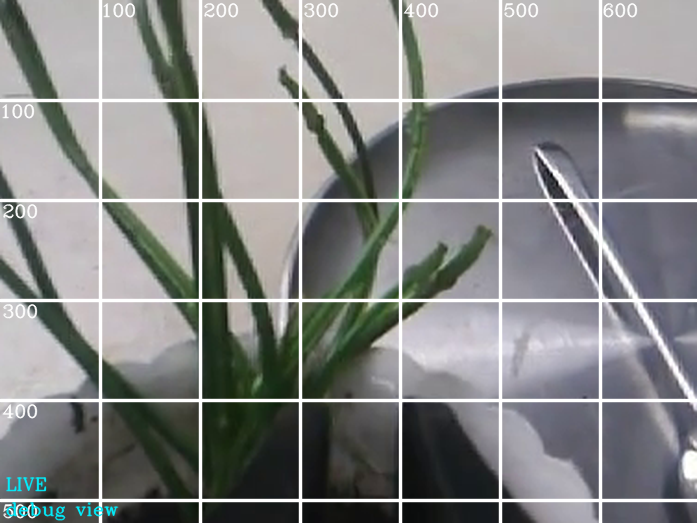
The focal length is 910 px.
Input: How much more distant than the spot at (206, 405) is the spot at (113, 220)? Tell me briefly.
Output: About 15cm further away.
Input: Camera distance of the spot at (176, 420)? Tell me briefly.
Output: 17cm or so.
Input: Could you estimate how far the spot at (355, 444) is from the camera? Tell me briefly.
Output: 17cm from the camera.
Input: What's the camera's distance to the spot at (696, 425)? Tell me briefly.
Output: Approximately 27cm.
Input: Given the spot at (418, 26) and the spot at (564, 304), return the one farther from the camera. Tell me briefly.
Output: I think the spot at (418, 26).
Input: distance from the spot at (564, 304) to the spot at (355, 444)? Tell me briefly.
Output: I get 16cm.
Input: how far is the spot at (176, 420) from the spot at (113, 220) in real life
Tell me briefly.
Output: Around 17cm.
